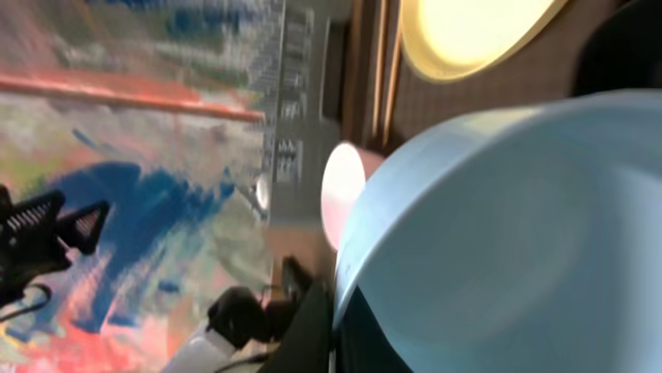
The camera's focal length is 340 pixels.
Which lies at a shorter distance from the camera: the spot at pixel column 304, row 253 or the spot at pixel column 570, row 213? spot at pixel column 570, row 213
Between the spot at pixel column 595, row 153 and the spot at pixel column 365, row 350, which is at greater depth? spot at pixel column 595, row 153
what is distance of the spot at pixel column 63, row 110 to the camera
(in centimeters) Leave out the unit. 84.1
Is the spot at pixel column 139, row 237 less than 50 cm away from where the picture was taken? nope
